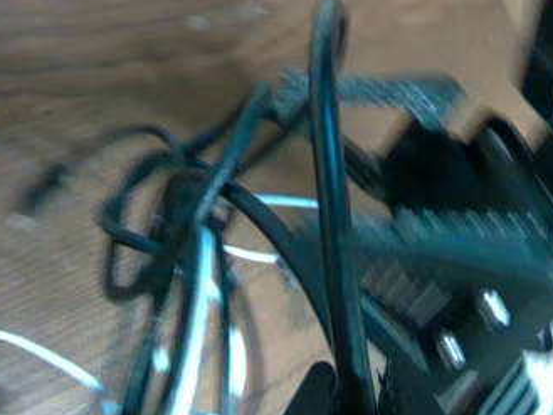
From where this photo was taken, how far away is the spot at pixel (x=525, y=264)? Round it. about 0.14m
Who's closer to the camera, the spot at pixel (x=397, y=165) or the spot at pixel (x=103, y=276)? the spot at pixel (x=397, y=165)
Give the depth of the spot at pixel (x=390, y=375) relative to the camera. Round it. about 0.08m
Find the distance between the spot at pixel (x=525, y=264) and the spot at pixel (x=63, y=34). Round it. about 0.36m
Verify: the spot at pixel (x=63, y=34) has smaller depth from the camera than the spot at pixel (x=437, y=360). True or false? false
Camera-to-spot at pixel (x=422, y=345) range? Round it. about 0.16m
